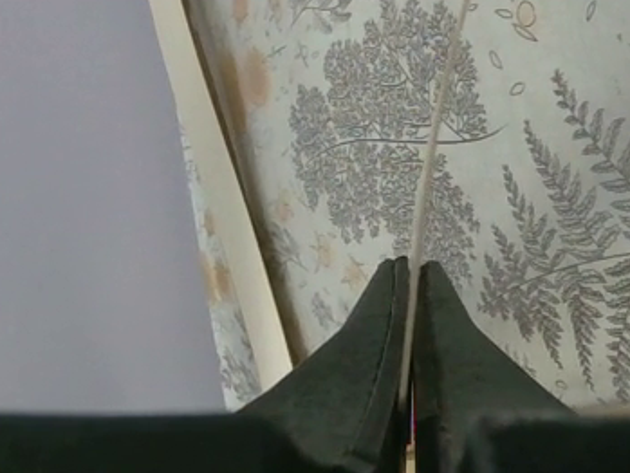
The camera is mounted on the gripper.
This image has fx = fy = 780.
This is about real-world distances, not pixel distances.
Input: Measure how far the spot at (538, 399) and the spot at (513, 71) are from each other.
Output: ~153 millimetres.
Input: Does the spot at (401, 286) appear closer to the camera than the spot at (513, 71) in this picture?
Output: Yep.
Input: Do you think the spot at (46, 291) or the spot at (309, 336) is closer to the camera?
Output: The spot at (309, 336).
Input: How far back from the lens is the spot at (295, 269)?
Output: ~400 millimetres.
Input: What's the range from the camera to the spot at (470, 33)?
Output: ~229 millimetres.
Input: More than 110 millimetres between the camera and the spot at (538, 399)?
Output: Nope.
